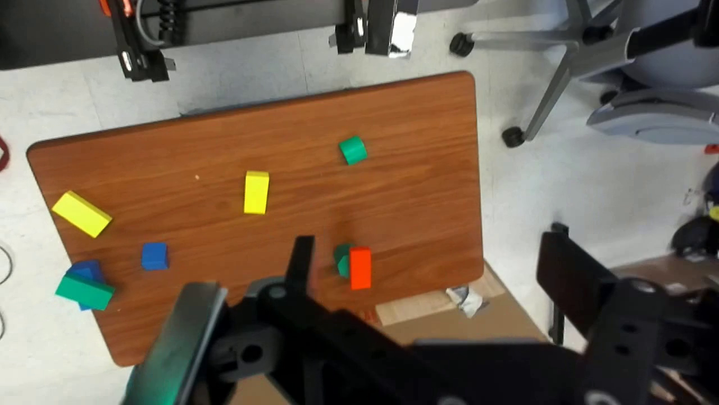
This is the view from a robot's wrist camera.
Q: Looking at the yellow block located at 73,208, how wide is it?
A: About 0.036 m.
